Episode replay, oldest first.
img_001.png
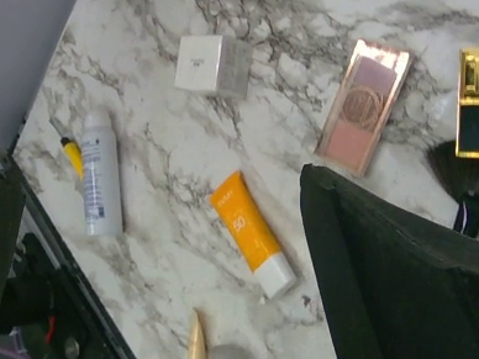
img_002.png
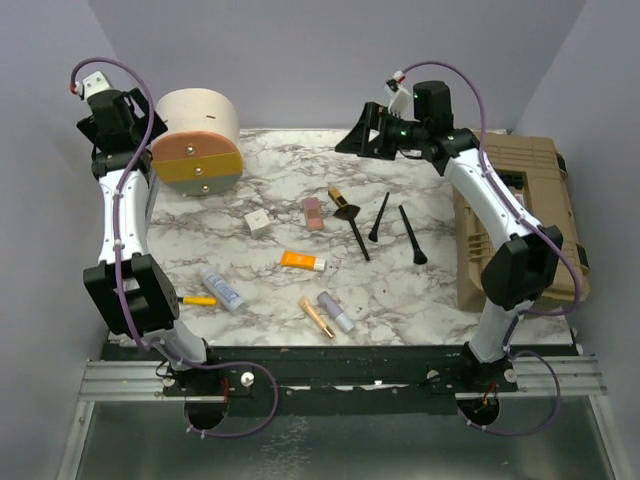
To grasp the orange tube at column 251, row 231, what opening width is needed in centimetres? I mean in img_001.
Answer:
3.5cm
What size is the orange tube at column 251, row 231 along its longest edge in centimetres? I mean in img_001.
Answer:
11.8cm
